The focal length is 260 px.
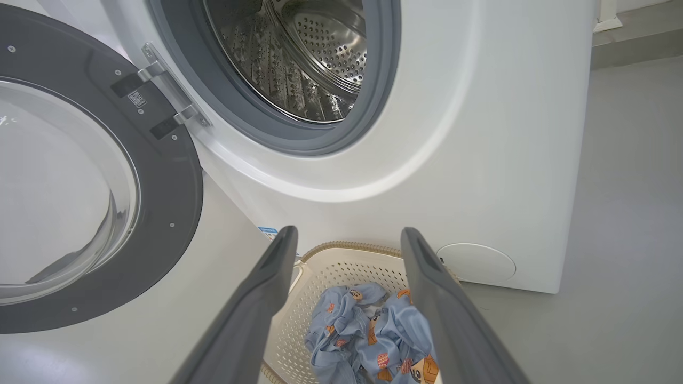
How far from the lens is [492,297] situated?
0.418 metres

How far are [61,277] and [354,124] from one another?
1.667ft

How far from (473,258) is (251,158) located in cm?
39.4

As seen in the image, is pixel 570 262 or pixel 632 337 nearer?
pixel 632 337

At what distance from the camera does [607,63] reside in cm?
66.1

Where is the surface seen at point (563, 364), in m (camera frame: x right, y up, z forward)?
(0.284, -0.218, 0.323)

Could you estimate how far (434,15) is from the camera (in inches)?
8.18

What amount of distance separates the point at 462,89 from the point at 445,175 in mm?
99

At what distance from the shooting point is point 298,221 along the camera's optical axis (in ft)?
1.727

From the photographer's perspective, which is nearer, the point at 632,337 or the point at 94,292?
the point at 632,337

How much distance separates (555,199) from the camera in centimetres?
25.8

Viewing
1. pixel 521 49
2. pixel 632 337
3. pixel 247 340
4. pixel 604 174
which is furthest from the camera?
pixel 604 174

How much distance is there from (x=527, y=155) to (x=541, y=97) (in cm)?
5.7

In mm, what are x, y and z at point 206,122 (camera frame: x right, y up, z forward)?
(-225, 119, 438)

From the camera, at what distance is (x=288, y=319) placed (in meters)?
0.449

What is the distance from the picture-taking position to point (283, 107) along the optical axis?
450 millimetres

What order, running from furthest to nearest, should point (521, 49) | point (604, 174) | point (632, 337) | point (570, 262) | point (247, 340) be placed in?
point (604, 174), point (570, 262), point (632, 337), point (521, 49), point (247, 340)

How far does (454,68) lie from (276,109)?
30.1 cm

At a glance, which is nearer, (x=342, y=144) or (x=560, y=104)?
(x=560, y=104)

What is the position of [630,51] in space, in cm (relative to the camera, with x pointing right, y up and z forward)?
(74.6, 36.8, 63.1)

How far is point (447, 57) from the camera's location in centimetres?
22.6

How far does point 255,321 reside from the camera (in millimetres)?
70

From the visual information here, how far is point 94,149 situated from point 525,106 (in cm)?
50.8
